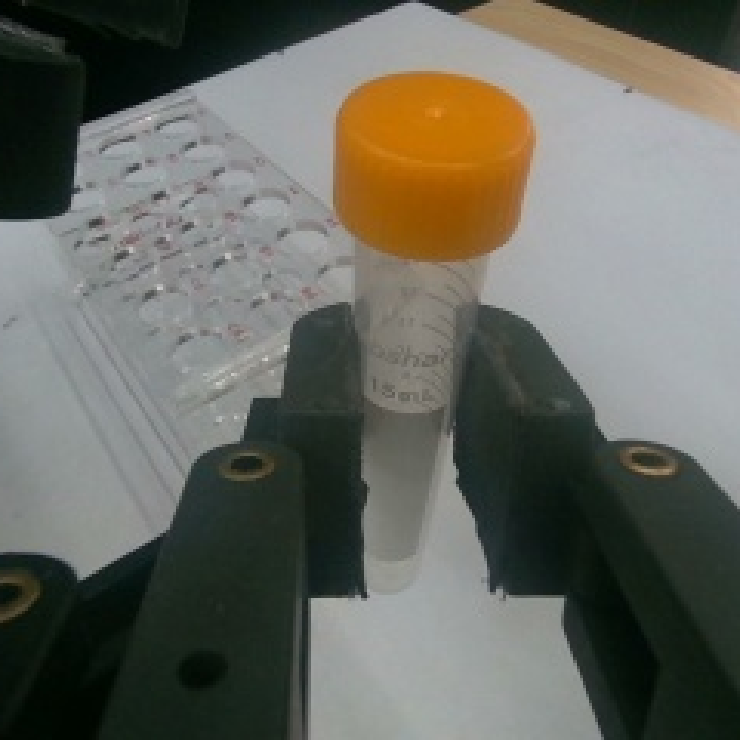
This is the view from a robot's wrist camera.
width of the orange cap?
1.7 cm

